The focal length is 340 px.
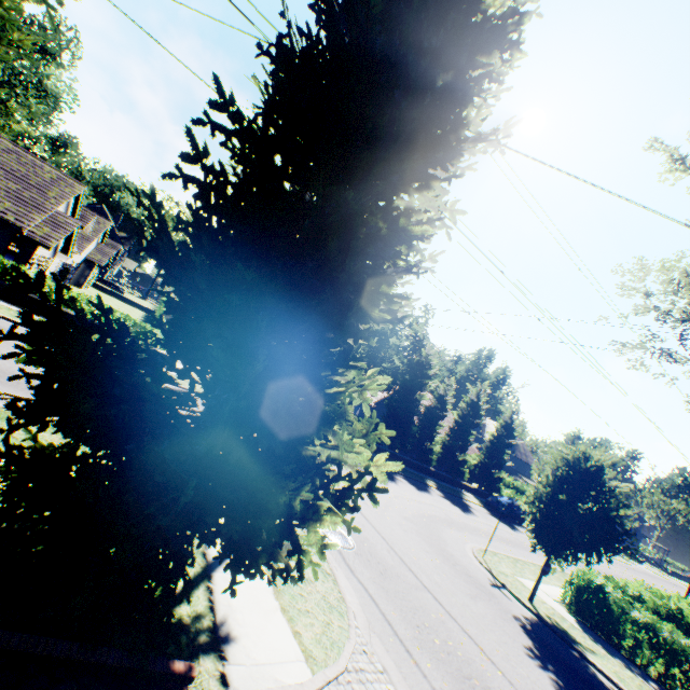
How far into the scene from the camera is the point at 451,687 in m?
6.39

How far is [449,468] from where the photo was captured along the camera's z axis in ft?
114

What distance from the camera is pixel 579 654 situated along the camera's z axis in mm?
10703

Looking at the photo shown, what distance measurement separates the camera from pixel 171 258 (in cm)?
398

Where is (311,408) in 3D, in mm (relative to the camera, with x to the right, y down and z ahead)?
(-353, 656, 3590)

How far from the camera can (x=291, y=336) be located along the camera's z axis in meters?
4.44

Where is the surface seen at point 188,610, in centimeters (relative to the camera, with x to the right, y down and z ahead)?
(-231, 391, 508)

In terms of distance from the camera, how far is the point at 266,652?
198 inches

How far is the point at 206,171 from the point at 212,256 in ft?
3.43

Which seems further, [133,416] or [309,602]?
[309,602]

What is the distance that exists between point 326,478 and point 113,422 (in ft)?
8.34

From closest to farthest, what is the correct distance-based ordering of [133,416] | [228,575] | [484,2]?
[133,416] → [484,2] → [228,575]

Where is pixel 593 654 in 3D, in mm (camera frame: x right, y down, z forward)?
(7878, 9827, 10938)

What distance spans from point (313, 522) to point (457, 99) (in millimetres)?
5325

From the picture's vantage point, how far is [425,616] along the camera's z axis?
832cm

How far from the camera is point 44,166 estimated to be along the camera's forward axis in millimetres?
22328

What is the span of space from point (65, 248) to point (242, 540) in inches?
1095

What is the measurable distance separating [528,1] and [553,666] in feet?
47.4

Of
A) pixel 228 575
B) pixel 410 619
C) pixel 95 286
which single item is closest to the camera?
pixel 228 575

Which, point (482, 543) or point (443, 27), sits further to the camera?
point (482, 543)

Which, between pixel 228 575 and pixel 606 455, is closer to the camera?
pixel 228 575

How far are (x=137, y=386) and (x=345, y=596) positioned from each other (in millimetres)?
6591

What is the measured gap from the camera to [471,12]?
3891mm
